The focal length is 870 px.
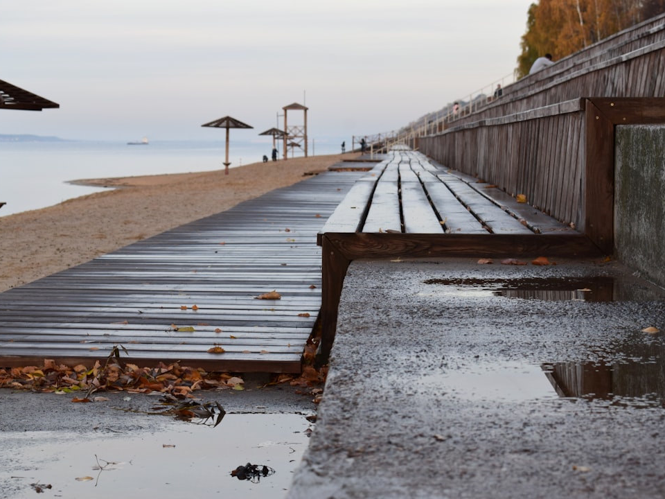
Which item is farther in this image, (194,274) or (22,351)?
(194,274)

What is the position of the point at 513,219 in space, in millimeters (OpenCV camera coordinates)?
(1102, -183, 5292)

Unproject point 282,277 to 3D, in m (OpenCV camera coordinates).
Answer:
(-0.41, 0.23, 7.22)

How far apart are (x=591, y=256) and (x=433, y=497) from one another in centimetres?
321

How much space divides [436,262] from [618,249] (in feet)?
3.08

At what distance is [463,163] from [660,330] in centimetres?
1154

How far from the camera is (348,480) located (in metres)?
1.74

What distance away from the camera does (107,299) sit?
6376mm

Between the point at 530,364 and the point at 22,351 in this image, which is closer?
the point at 530,364

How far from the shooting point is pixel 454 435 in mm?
2012

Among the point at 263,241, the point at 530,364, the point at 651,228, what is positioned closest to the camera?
the point at 530,364

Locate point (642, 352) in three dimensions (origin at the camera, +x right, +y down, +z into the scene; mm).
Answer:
(1003, 333, 2810)

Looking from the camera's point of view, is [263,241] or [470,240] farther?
[263,241]

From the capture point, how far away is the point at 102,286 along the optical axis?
22.7 ft

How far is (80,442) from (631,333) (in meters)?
2.31

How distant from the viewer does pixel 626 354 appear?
2780mm

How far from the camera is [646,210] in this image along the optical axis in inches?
157

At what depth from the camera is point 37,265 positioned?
34.4 feet

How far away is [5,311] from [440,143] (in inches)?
726

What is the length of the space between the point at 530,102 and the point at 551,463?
1187 cm

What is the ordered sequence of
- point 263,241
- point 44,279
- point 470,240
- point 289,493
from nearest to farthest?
point 289,493, point 470,240, point 44,279, point 263,241

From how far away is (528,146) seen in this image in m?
6.76

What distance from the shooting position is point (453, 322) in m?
3.21
